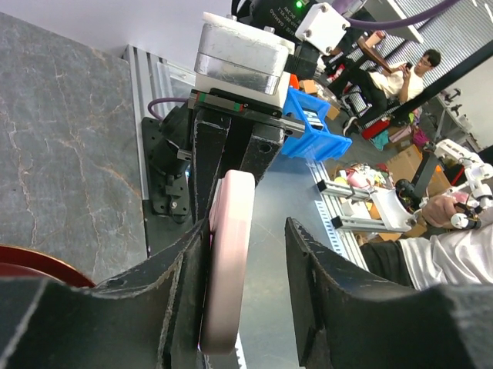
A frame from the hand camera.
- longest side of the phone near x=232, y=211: 7 cm
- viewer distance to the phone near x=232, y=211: 12 cm
